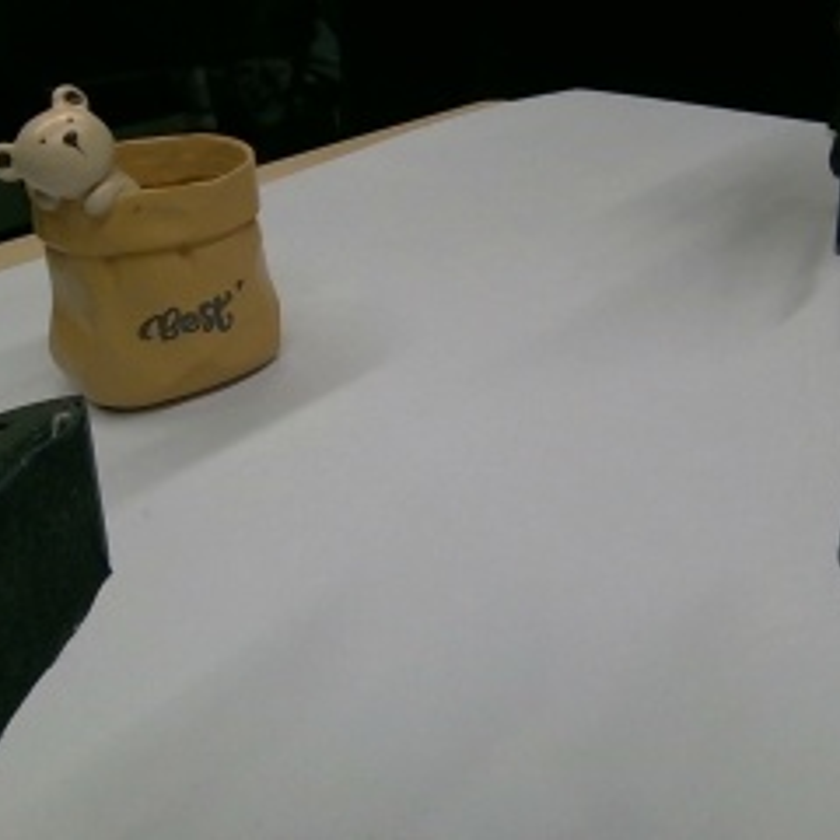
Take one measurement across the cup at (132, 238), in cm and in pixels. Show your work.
True size ~ 7.4 cm
Edge pixels: (45, 269), (257, 196)
Size in pixels = sqrt((257 - 45)**2 + (269 - 196)**2) = 224 px
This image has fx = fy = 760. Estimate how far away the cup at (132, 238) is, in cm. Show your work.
Depth = focal length * true size / size in pixels = 760 * 7.4 / 224 = 25.1 cm
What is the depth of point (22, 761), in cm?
16.1
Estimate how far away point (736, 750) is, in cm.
15.8
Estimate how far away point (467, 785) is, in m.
0.154
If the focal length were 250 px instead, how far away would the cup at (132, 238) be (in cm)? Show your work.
Depth = focal length * true size / size in pixels = 250 * 7.4 / 224 = 8.3 cm
